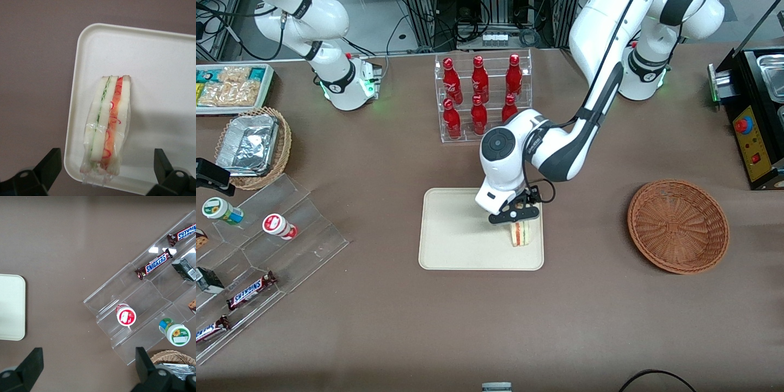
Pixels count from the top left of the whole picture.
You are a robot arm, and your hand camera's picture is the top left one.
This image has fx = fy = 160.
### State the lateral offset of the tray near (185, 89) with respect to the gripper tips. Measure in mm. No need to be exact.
Right by 115 millimeters

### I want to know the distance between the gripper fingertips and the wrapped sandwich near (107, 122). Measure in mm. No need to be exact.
45 millimeters

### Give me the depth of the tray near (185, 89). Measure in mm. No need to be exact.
250 millimeters

